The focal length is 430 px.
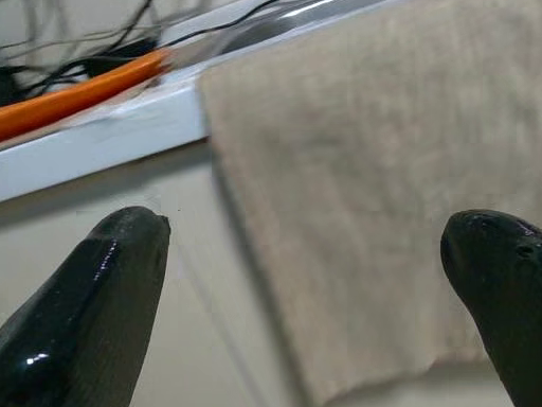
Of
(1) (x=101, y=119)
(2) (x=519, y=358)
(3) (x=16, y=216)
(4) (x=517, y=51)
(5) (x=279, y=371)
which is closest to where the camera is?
(2) (x=519, y=358)

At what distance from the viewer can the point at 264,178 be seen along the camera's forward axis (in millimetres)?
275

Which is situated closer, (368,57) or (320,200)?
(368,57)

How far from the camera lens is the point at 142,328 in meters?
0.085

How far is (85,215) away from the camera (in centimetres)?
33.4

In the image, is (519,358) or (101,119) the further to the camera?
(101,119)

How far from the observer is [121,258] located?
74 mm

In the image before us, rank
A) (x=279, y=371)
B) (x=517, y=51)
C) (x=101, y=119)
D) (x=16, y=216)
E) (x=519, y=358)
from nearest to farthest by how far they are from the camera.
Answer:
(x=519, y=358)
(x=517, y=51)
(x=101, y=119)
(x=16, y=216)
(x=279, y=371)

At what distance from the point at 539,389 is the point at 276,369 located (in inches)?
14.33

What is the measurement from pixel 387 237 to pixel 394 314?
65 millimetres

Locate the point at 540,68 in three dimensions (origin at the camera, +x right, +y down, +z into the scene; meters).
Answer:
(0.152, -0.076, 0.234)

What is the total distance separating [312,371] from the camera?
33.1 cm

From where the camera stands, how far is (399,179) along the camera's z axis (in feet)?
0.874

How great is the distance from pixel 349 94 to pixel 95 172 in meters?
0.186

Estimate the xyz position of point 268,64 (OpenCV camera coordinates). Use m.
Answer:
(-0.002, -0.085, 0.256)

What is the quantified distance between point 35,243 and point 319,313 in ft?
0.772

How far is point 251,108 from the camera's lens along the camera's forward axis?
0.258 metres

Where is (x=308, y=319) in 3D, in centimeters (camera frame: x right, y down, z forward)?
(2.7, 8.5, 31.5)

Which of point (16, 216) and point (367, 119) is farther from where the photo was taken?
point (16, 216)

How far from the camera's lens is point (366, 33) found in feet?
0.801

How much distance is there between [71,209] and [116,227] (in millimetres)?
280

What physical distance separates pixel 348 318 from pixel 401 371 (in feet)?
0.221

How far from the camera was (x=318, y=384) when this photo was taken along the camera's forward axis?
335 millimetres
